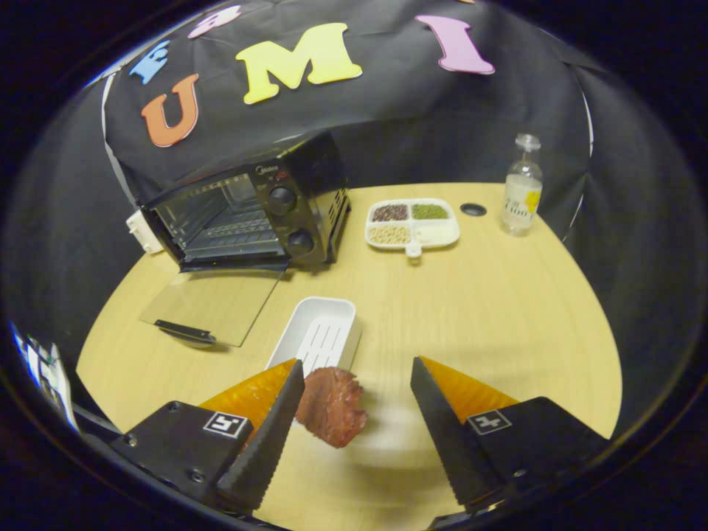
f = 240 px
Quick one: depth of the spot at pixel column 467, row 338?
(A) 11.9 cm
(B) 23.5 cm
(B)
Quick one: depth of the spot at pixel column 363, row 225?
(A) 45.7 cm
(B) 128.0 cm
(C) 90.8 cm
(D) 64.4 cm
(A)
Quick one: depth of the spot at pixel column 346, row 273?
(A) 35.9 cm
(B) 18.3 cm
(A)
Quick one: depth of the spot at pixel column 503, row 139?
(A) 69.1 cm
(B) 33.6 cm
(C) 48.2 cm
(C)
